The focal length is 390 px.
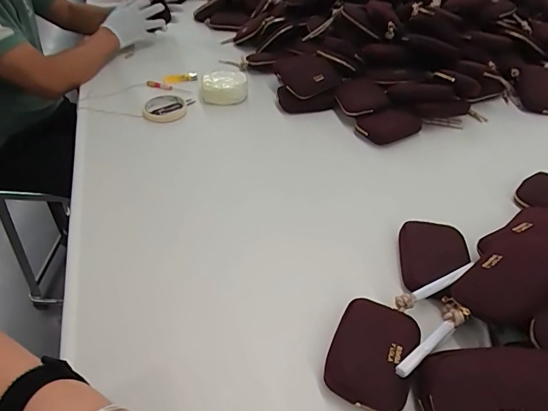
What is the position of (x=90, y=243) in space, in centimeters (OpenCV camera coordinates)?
(-50.0, 10.3, 103.6)

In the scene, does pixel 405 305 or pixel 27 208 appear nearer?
pixel 405 305

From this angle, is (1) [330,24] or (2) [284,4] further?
(2) [284,4]

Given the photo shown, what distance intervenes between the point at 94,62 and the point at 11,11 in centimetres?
20.3

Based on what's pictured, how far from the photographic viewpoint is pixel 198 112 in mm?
850

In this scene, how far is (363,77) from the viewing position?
33.57 inches

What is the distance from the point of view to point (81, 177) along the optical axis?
3.151 ft

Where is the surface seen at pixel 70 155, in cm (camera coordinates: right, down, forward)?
(-52.5, -12.9, 97.7)

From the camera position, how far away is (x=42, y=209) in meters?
1.450

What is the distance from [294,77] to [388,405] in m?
0.652

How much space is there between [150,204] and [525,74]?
92.0 centimetres

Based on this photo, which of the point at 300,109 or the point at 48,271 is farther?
the point at 48,271

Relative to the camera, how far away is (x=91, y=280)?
1.055 meters

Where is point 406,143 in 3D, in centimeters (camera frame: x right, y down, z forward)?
(24.5, -11.6, 75.4)

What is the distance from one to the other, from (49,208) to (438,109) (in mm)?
1362

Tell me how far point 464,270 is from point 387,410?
0.651 ft

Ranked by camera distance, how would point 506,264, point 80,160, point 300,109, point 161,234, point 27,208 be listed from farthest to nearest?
1. point 27,208
2. point 161,234
3. point 80,160
4. point 300,109
5. point 506,264

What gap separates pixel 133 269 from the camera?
104.8cm

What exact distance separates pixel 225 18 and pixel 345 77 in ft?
1.877

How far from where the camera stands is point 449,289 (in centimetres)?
47.8

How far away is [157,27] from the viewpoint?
3.474ft

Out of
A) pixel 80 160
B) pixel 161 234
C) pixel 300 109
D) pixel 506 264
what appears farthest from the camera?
pixel 161 234

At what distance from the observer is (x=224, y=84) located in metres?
0.837
